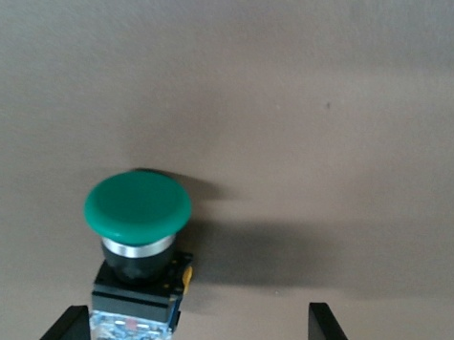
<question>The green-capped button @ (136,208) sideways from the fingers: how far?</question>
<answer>Left: 0.9 in.</answer>
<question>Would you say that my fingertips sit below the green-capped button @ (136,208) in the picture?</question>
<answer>Yes.</answer>
